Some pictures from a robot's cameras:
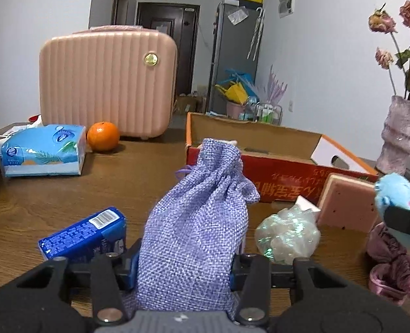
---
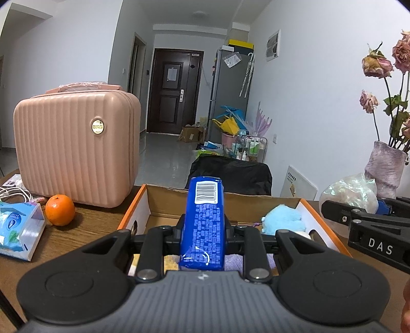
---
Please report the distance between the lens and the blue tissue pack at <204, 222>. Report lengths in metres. 0.111 meters.
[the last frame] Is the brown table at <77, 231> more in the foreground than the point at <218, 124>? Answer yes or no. Yes.
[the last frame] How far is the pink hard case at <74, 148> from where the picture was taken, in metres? 0.296 meters.
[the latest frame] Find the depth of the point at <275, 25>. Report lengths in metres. 1.634 meters.
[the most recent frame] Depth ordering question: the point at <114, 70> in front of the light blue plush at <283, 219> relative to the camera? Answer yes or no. No.
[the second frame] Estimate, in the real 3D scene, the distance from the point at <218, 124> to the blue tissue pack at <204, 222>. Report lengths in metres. 2.612 meters.
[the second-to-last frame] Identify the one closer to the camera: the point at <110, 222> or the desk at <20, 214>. The point at <110, 222>.
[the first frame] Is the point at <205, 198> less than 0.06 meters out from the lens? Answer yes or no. No.
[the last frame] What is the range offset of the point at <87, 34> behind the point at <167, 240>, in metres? 1.682 meters.
